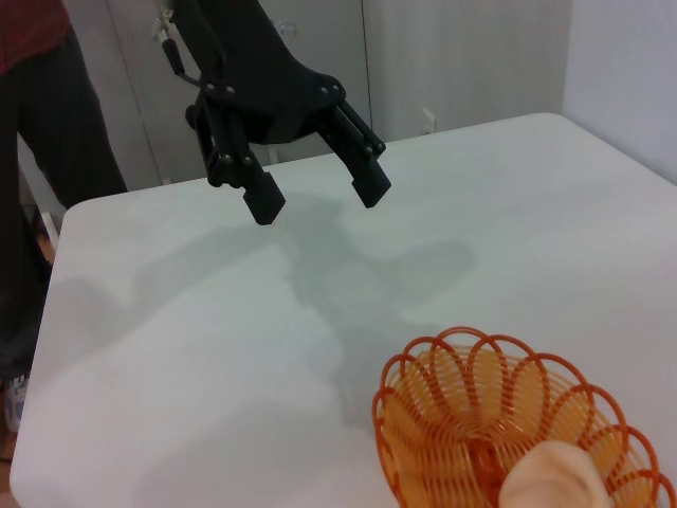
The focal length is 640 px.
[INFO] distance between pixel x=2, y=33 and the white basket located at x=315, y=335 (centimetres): Not found.
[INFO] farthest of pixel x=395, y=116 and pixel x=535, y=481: pixel x=395, y=116
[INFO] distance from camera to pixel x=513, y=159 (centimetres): 75.7
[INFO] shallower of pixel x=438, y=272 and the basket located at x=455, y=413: basket located at x=455, y=413
